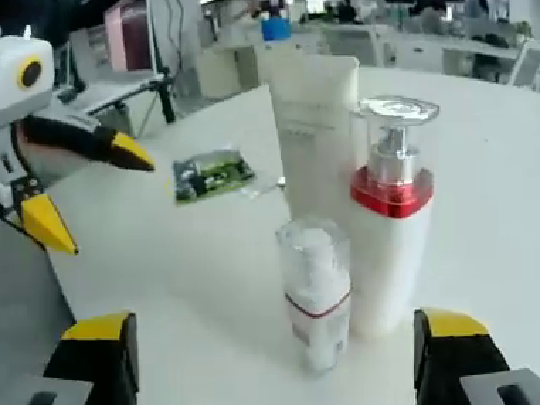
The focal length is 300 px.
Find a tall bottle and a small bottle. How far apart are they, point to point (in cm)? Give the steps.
Tall bottle: at (391, 183), depth ≈ 13.4 cm
Small bottle: at (313, 245), depth ≈ 12.7 cm
Difference in the image plane ≈ 4.7 cm
Depth difference = 13.4 - 12.7 = 0.7 cm
Straight-line distance = √(difference in the image plane² + depth difference²) = √(4.7² + 0.7²) = 4.8 cm
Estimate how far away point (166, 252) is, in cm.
31.5
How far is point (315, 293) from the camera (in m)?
0.132
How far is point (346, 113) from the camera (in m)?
0.148
